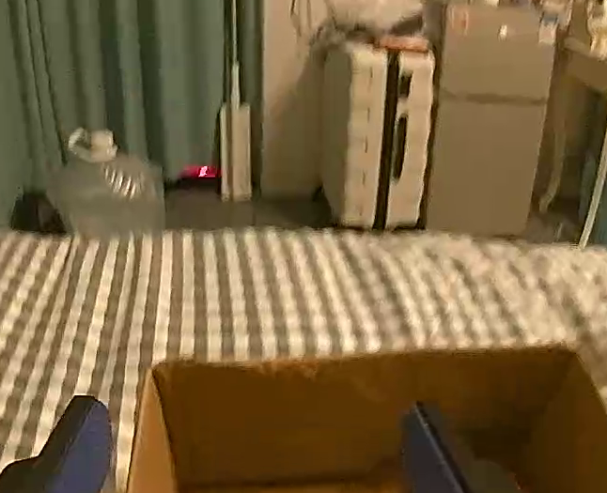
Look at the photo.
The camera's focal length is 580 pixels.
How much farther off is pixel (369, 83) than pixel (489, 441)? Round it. Roughly 132 centimeters.
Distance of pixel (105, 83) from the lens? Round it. 202 centimeters or so.
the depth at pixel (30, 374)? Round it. Pixel (30, 374) sits about 35 centimeters away.
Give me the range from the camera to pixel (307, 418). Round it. Looks like 27 centimeters.
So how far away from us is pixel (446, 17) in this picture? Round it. The camera is 159 centimeters from pixel (446, 17).
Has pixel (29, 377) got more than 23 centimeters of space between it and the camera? yes
